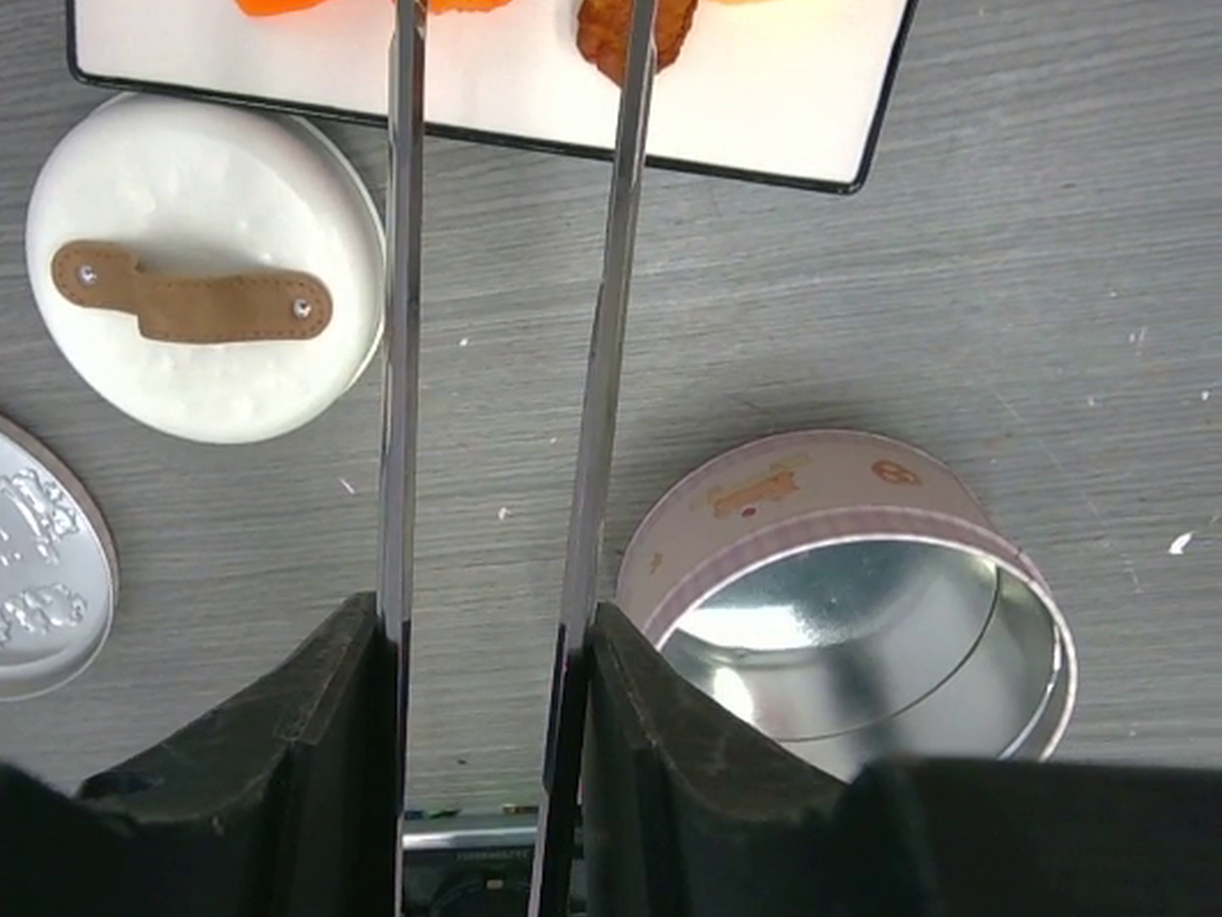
- In the picture, is the white lid further left or further right than the white plate at (763, 95)?
- Left.
- Is the white lid less than 0.06 metres wide from edge to edge? Answer yes or no.
- No.
- Within the camera frame, is the white lid situated up or down from the white plate at (763, 95)?
- Down.
